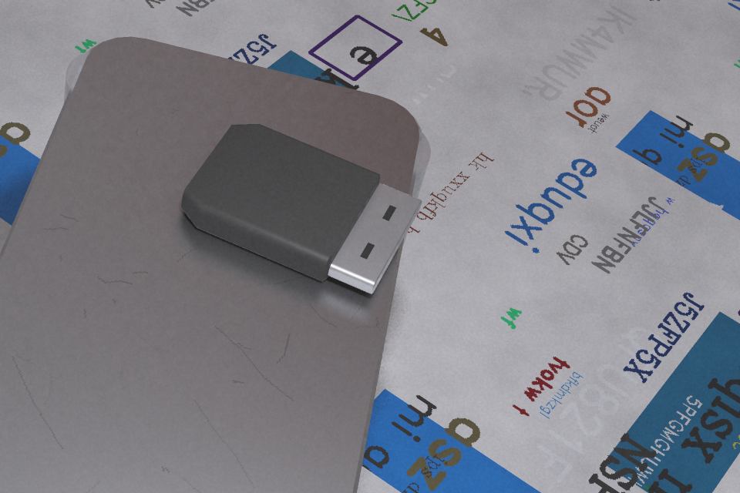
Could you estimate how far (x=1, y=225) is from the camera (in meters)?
0.622

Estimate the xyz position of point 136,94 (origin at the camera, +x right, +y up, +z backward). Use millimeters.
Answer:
(-61, 40, -440)

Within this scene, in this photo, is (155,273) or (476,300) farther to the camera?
(476,300)

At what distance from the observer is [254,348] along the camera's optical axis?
38.8cm

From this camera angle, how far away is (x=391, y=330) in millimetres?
623

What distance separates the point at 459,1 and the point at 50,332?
42.6 cm

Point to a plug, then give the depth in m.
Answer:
(299,206), 0.410 m

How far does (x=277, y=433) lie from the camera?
0.373m

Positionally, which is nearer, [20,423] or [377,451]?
[20,423]

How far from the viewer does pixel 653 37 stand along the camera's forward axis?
0.778m

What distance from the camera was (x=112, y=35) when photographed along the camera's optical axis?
0.707 m

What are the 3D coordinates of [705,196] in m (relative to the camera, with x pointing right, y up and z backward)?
(0.142, 0.021, -0.708)

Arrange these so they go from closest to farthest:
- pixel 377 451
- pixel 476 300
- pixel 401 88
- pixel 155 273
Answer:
pixel 155 273 < pixel 377 451 < pixel 476 300 < pixel 401 88

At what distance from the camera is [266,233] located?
0.403 meters

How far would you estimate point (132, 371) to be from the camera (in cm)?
37.7

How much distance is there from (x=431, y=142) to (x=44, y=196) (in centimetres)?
31.0

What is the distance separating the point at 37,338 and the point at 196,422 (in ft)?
0.137

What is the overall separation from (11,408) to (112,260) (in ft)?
0.164
